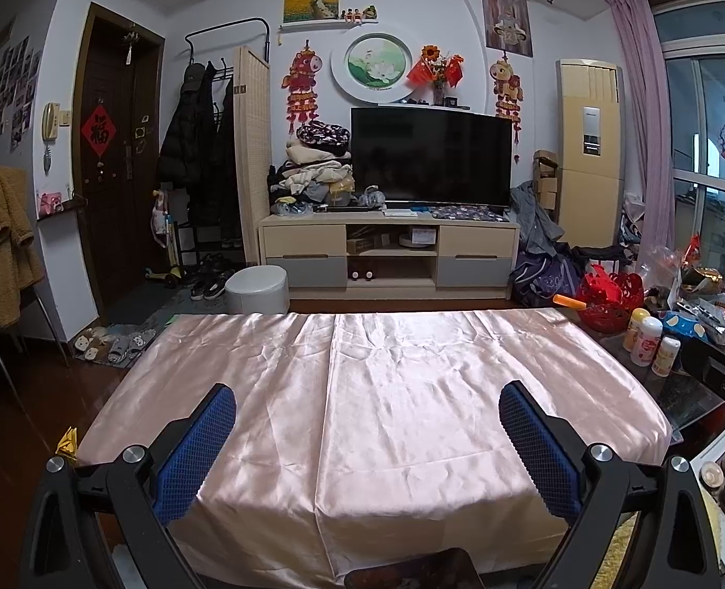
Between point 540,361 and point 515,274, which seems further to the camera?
point 515,274

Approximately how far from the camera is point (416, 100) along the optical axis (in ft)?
6.313

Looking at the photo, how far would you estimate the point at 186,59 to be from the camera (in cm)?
171.3

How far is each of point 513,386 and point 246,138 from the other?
1.738m

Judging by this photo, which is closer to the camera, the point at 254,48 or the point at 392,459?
the point at 392,459

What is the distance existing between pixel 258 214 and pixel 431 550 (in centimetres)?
175.8

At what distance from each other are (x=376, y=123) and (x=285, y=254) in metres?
0.997

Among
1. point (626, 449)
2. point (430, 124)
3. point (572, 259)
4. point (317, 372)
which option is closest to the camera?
point (626, 449)

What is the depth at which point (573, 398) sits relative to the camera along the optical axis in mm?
462

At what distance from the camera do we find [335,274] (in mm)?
1824

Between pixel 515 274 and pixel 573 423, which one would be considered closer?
pixel 573 423

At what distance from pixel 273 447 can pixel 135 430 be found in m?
0.244

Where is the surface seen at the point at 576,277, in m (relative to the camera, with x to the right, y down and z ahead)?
(1.293, -0.103, 1.654)

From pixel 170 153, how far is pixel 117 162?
0.509m

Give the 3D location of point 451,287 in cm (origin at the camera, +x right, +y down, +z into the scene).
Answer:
(51.4, -4.1, 183.4)

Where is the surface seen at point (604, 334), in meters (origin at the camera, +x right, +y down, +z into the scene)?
(0.610, 0.101, 0.651)

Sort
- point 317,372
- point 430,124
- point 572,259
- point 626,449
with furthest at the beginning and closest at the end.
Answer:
point 430,124 > point 572,259 > point 317,372 > point 626,449

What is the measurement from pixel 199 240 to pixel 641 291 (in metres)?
2.473

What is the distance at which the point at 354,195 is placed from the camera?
196.9 cm

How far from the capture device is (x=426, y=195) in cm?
199.9

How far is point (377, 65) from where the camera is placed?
71.93 inches

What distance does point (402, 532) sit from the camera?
1.081 feet

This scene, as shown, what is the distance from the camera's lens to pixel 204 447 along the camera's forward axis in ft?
0.292
